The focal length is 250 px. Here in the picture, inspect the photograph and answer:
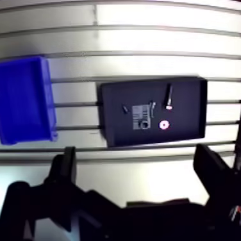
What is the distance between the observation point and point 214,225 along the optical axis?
8.2cm

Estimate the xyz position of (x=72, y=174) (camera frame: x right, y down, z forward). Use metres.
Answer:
(-0.028, 0.032, 0.140)

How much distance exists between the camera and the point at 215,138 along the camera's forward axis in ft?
1.780

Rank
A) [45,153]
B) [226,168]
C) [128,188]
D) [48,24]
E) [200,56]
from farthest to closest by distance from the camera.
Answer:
1. [128,188]
2. [45,153]
3. [200,56]
4. [48,24]
5. [226,168]

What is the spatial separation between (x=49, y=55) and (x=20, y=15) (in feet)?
0.332

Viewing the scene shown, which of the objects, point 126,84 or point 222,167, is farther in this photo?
point 126,84

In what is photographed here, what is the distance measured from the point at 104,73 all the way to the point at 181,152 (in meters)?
0.248

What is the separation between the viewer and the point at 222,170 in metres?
0.138

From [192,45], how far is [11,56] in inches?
14.18

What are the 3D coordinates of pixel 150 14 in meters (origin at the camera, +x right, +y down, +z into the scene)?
(0.061, -0.202, 0.439)

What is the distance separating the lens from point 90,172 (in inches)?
20.83

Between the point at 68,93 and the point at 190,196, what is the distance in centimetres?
38.5

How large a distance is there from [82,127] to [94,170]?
0.328 ft

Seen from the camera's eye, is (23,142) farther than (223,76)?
No

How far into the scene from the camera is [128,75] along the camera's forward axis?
0.476 m

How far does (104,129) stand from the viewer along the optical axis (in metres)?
0.507

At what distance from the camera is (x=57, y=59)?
45.0 centimetres

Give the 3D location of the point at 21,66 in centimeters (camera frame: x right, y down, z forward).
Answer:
(-19.1, -10.7, 44.3)

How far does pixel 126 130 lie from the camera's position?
0.505 meters

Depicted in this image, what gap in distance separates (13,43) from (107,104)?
0.219m

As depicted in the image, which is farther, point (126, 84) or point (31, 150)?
point (31, 150)

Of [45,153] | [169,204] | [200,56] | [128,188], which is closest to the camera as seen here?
[169,204]

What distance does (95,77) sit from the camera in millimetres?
471
